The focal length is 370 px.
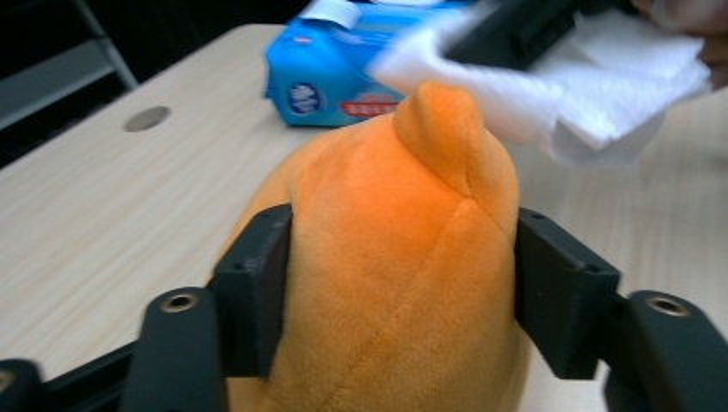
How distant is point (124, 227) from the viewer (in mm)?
280

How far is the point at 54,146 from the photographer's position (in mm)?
392

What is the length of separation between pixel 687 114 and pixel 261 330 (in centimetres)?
33.4

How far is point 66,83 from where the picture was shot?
1.667m

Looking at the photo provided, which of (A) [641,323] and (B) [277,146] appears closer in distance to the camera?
(A) [641,323]

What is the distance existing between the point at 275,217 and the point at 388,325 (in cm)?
3.6

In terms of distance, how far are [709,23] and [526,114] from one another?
69mm

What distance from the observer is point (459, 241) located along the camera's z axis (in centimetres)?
8.0

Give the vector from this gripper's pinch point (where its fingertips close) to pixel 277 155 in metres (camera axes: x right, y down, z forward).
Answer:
(-0.082, -0.050, 0.200)

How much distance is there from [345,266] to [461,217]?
27 mm

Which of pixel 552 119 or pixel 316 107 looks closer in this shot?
pixel 552 119

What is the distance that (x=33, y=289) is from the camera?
252 mm

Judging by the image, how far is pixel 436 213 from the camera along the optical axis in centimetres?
8.0

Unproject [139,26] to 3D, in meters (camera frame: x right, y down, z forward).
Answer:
(-0.994, -0.798, 1.640)

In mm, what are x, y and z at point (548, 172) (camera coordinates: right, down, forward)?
(124, -23, 249)

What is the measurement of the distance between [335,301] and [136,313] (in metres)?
0.202

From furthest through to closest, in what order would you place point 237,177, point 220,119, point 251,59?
point 251,59, point 220,119, point 237,177

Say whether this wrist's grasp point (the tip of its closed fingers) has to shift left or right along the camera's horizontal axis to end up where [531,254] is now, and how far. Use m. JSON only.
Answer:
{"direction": "right", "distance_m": 0.028}

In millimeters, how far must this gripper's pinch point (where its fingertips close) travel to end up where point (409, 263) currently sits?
37

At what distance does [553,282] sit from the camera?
7.6 centimetres

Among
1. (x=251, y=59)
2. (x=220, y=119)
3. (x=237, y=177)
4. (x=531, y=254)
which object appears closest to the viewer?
(x=531, y=254)

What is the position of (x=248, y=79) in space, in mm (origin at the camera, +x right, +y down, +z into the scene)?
(-133, -146, 428)

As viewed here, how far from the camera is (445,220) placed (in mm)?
80

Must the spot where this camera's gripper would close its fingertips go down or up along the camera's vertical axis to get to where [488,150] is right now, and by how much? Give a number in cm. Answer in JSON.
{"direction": "up", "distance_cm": 2.0}

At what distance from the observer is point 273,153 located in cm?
31.6

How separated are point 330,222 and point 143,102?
0.450m

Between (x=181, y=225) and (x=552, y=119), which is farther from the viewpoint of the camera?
(x=181, y=225)
